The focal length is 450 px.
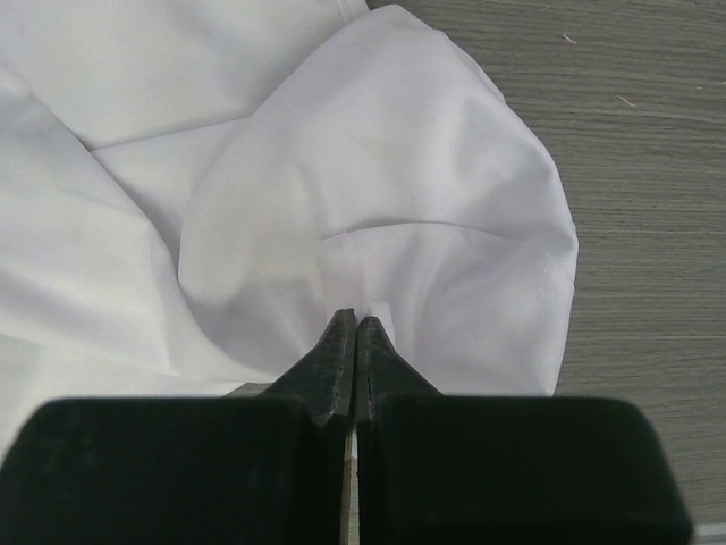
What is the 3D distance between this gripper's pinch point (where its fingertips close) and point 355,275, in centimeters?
4.9

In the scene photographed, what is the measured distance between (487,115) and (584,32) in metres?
0.096

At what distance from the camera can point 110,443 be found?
32mm

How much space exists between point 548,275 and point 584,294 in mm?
99

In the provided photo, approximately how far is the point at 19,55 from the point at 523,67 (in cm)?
22.4

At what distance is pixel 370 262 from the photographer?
0.194 m

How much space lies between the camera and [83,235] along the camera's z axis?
0.641 ft

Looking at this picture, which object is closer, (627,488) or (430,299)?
(627,488)

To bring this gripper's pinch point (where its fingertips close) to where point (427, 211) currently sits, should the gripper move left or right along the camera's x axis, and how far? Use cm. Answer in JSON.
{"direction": "right", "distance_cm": 3.0}

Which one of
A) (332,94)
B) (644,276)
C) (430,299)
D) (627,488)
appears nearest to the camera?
(627,488)

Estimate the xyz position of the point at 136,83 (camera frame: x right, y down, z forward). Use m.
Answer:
(-0.095, -0.079, 0.183)

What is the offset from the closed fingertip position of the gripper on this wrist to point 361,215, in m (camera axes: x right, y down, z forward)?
(0.001, -0.043, 0.044)

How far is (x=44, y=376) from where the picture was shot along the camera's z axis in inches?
8.96

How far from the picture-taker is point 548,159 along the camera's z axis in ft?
0.610

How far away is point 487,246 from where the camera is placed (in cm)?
19.1

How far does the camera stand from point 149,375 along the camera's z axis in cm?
22.9

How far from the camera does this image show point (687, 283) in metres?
0.272

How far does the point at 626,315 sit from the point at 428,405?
284 mm

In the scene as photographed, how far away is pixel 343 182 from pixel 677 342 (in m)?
0.246

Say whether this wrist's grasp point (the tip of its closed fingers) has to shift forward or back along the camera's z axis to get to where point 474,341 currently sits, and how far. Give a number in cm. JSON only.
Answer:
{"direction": "forward", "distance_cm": 3.4}

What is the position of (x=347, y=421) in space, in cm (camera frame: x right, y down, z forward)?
(-0.3, 2.3, 6.9)

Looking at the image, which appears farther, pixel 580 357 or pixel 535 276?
pixel 580 357

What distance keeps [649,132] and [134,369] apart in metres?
0.304

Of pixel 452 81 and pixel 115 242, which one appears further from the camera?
pixel 115 242

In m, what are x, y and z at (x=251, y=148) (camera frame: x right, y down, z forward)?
(-0.045, -0.049, 0.177)

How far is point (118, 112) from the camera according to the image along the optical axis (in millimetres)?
186

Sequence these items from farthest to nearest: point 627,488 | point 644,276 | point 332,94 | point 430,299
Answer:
point 644,276 → point 430,299 → point 332,94 → point 627,488
